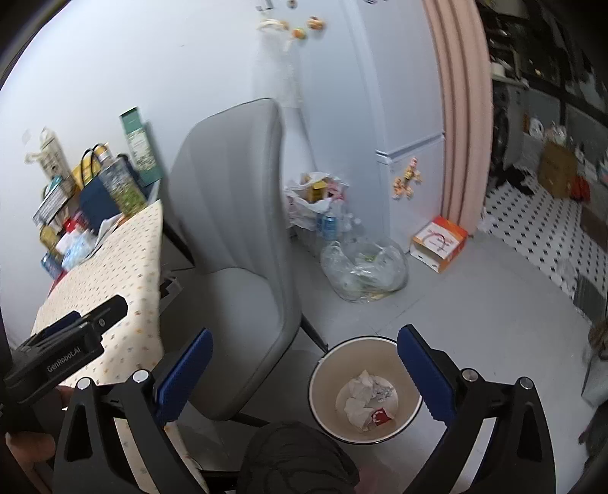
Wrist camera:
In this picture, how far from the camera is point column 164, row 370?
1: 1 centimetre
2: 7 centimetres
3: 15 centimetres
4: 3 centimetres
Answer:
2: 7 centimetres
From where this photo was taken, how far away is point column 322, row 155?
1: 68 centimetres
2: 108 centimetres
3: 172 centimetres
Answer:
2: 108 centimetres
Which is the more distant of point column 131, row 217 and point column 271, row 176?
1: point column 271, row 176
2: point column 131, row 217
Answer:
2: point column 131, row 217
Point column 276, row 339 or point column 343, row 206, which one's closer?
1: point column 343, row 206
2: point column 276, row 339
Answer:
2: point column 276, row 339
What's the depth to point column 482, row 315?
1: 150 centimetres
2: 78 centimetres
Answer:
2: 78 centimetres
